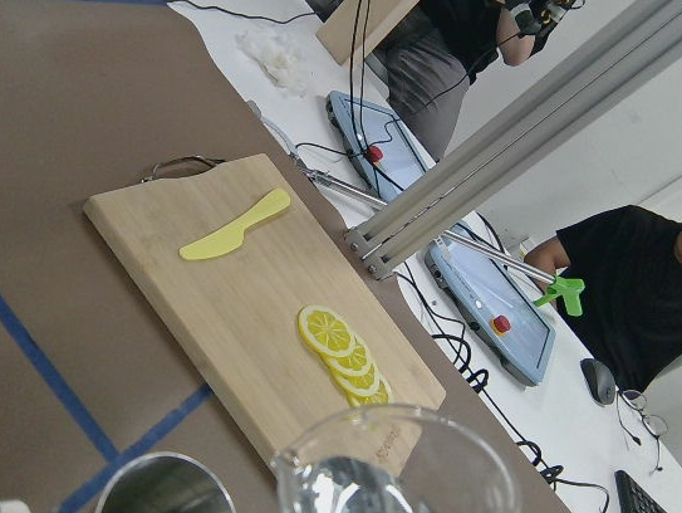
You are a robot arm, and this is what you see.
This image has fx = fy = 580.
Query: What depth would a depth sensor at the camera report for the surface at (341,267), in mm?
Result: 617
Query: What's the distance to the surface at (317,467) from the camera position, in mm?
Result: 150
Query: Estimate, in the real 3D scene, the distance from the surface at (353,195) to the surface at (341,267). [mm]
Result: 337
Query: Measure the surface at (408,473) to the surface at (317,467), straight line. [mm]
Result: 33
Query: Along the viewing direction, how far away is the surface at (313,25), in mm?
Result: 1290
